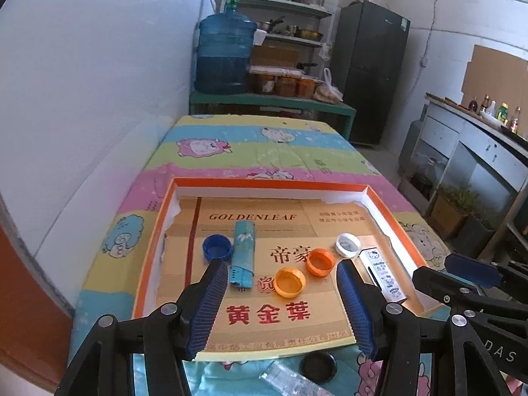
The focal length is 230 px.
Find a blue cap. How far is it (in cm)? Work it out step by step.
Location: (216, 244)
Endpoints: (202, 249), (232, 245)
Apparent span = sqrt((232 - 202)^2 + (249 - 245)^2) = 30 px
Actual span ≈ 3.2 cm
Depth = focal length * actual span / apparent span = 230 * 3.2 / 30 = 24.5 cm
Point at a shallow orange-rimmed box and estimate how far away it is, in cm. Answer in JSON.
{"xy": [351, 194], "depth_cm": 36.4}
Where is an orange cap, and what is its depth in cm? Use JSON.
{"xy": [320, 261], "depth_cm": 25.1}
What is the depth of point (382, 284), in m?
0.227
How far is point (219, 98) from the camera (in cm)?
92.4
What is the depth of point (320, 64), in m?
1.877
